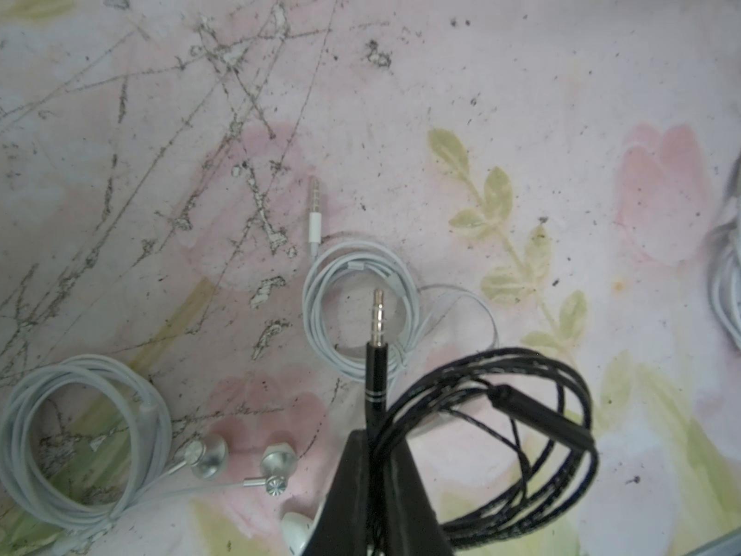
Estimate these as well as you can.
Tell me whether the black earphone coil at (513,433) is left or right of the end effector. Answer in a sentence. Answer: The black earphone coil at (513,433) lies to the gripper's right.
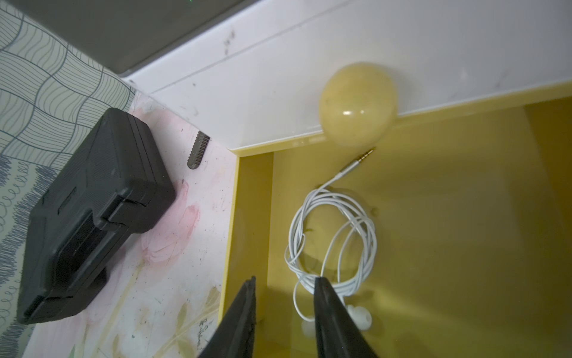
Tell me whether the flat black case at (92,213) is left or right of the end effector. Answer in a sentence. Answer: The flat black case at (92,213) lies to the gripper's left.
